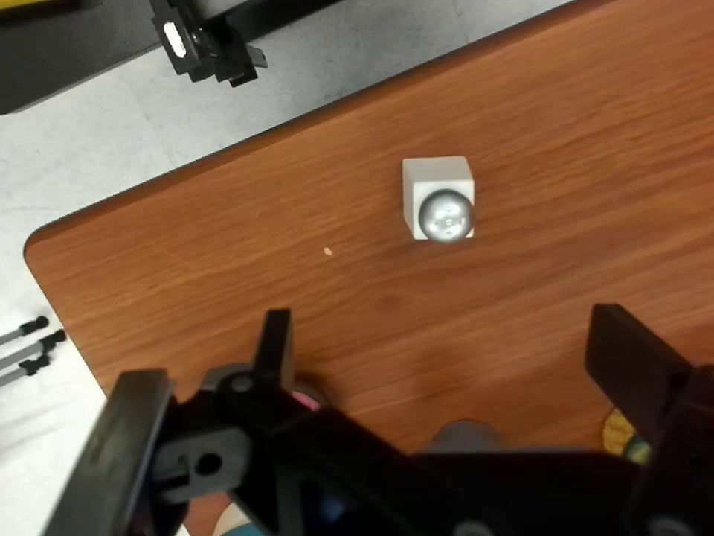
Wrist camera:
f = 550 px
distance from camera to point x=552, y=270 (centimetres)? I'd estimate 34.0 cm.
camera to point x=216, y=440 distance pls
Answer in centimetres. Looks like 11.2 cm.
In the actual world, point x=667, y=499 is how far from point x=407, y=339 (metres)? Just about 0.283 m.
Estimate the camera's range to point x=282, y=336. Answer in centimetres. Depth: 13.3 cm.
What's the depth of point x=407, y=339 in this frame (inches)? The camera is 14.1 in from point x=407, y=339.
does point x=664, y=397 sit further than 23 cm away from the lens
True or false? false
